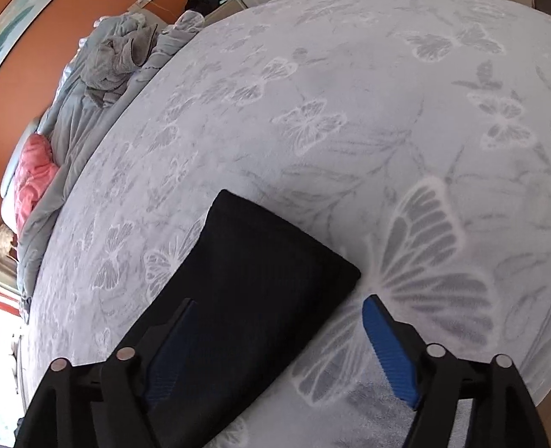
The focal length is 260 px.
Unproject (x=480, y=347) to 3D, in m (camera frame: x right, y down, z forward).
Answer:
(0.108, 0.065, 0.094)

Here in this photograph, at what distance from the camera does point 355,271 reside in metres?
0.15

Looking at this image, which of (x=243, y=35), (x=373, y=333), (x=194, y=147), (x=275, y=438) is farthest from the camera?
(x=243, y=35)

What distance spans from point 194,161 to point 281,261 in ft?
0.70

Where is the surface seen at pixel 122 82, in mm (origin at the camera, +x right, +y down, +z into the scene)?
(-726, -672, 941)

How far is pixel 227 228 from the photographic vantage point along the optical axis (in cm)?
20.0

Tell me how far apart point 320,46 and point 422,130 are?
0.740 feet

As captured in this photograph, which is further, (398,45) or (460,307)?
(398,45)

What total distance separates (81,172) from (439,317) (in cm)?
124.2

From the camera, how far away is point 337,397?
12.2 centimetres

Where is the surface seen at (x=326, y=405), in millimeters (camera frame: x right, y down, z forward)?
(29, 105, 122)

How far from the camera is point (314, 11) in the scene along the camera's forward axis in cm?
38.4

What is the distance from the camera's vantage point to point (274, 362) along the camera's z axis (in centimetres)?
14.6

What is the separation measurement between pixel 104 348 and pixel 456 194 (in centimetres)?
40.8

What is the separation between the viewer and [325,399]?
0.12 m

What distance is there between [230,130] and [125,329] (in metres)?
0.27

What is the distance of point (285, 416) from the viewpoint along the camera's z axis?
0.13 m

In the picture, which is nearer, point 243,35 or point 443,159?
point 443,159

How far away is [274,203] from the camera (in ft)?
0.70

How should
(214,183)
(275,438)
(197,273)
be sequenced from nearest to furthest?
(275,438), (197,273), (214,183)

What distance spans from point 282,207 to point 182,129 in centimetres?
28.3

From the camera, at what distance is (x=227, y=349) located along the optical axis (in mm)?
163

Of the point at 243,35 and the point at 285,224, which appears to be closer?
the point at 285,224
